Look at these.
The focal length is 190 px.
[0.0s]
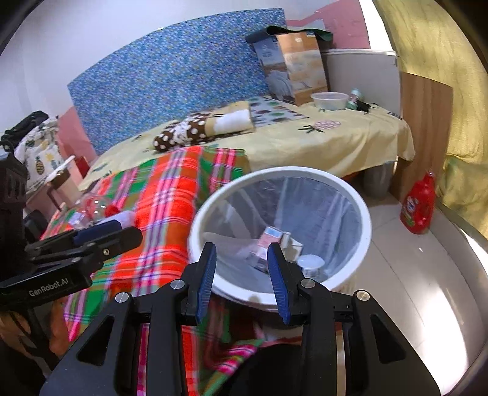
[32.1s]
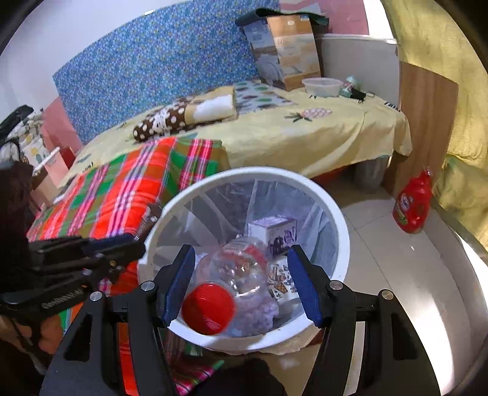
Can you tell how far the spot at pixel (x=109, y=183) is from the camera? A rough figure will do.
355 mm
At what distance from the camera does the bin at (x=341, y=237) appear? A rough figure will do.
166 mm
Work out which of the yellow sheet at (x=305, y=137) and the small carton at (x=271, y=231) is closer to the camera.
the small carton
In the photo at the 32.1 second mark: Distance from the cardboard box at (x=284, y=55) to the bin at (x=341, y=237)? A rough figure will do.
1076 mm
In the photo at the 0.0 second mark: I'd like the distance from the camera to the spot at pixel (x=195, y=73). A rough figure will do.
1151 mm
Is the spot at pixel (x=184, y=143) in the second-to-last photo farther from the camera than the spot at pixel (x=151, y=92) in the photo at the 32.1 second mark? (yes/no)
no
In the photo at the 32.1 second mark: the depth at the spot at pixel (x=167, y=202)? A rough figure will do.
332 mm
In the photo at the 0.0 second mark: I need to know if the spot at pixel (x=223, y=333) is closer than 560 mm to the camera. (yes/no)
yes
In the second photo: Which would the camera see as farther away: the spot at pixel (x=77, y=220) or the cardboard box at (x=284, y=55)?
the cardboard box at (x=284, y=55)
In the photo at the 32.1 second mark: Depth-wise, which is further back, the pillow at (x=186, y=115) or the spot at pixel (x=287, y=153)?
the pillow at (x=186, y=115)
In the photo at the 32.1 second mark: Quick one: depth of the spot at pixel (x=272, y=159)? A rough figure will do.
555 mm
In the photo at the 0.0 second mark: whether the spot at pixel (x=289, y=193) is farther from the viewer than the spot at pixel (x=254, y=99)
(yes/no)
no
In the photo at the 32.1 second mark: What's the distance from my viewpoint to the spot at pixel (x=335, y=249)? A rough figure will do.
169 mm
